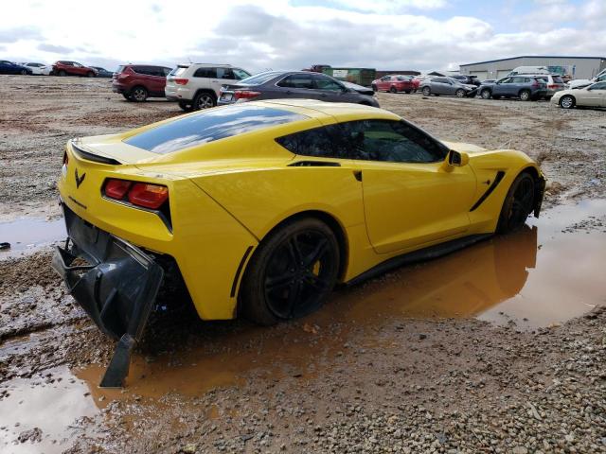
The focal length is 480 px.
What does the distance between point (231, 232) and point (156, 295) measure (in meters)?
0.52

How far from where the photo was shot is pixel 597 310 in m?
3.49

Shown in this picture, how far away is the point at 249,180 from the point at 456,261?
2.48 meters

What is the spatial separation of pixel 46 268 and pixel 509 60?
274 ft

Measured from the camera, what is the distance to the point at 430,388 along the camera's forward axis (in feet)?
8.43

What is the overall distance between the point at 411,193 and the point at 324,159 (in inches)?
34.1

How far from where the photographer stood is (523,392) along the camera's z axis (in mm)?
2520

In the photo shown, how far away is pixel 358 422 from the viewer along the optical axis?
2307mm

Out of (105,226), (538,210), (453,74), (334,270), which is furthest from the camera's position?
(453,74)

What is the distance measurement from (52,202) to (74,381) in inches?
155

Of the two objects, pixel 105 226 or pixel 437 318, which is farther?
pixel 437 318

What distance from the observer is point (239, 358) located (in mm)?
2846

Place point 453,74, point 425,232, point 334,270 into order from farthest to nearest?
point 453,74
point 425,232
point 334,270

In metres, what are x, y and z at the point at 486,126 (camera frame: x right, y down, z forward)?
(5.64, -3.11, 14.69)

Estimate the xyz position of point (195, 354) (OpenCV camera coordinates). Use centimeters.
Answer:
(-65, 77, 288)

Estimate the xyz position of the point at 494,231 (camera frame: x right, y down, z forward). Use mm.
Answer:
(1954, 43, 4859)

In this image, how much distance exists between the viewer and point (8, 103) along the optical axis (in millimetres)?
18000

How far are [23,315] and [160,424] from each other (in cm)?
157

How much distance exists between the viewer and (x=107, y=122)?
13.3 meters

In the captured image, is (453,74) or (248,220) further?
(453,74)

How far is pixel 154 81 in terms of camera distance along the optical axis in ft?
66.3

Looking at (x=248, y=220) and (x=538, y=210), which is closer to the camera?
(x=248, y=220)

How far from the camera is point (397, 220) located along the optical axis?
3643 mm
